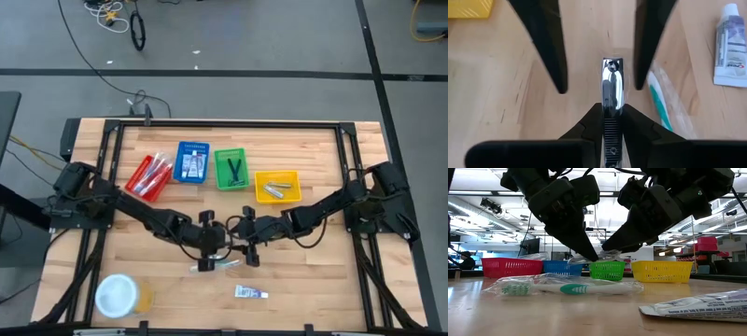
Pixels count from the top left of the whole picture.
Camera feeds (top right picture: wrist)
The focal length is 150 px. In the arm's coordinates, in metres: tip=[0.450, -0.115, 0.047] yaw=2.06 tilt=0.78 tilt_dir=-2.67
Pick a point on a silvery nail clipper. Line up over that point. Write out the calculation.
Silvery nail clipper: pixel (611, 86)
Spot straight below the gripper: (612, 111)
Offset right in the image: about -0.002 m
Offset up in the image: about 0.009 m
Image right, in the arm's axes = (cos(yaw), sin(yaw)) = (cos(2.06), sin(2.06)) = (-0.470, 0.883)
Image up, in the arm's axes = (-sin(yaw), cos(yaw)) = (-0.883, -0.470)
Move = offset right * image right + offset up * image up = -0.002 * (-0.470, 0.883) + 0.009 * (-0.883, -0.470) = (-0.007, -0.006) m
Target = tip + move = (0.450, -0.115) + (-0.007, -0.006) = (0.443, -0.121) m
Distance to move = sqrt((-0.007)^2 + (-0.006)^2) = 0.009 m
Lined up to begin with (within 0.02 m)? 0.009 < 0.02, so yes
